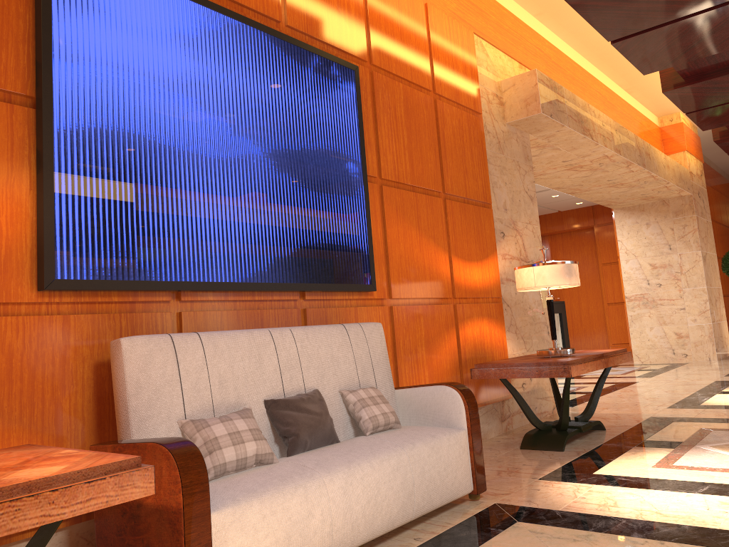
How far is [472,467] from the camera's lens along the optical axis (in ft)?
10.4

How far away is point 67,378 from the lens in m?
2.40

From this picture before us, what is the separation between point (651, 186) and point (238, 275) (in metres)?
8.28

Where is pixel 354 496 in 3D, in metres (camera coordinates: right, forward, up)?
(-0.04, 2.44, -0.96)

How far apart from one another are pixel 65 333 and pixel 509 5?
18.3ft

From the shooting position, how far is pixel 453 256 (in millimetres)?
4758

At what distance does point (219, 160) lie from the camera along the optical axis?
306 centimetres

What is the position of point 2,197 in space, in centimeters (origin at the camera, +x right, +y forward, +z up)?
(-132, 231, 19)

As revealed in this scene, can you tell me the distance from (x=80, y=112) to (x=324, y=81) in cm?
160

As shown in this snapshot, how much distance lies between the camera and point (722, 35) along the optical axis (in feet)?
18.6

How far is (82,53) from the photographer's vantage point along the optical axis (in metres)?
2.58

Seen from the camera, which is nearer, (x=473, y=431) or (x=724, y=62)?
(x=473, y=431)

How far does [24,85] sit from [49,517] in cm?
169

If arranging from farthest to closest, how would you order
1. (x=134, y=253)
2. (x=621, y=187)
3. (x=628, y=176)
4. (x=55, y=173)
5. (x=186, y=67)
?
1. (x=621, y=187)
2. (x=628, y=176)
3. (x=186, y=67)
4. (x=134, y=253)
5. (x=55, y=173)

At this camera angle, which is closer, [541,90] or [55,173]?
[55,173]

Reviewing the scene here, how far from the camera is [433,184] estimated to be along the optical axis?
468 cm

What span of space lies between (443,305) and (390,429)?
1580mm

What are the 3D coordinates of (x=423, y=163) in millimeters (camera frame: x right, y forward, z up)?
(436, 4626, 622)

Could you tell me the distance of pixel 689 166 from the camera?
35.0ft

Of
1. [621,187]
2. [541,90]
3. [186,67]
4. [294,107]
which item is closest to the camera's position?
[186,67]

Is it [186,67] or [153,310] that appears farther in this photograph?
[186,67]

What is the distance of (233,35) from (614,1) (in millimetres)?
3210

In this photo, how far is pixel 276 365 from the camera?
112 inches
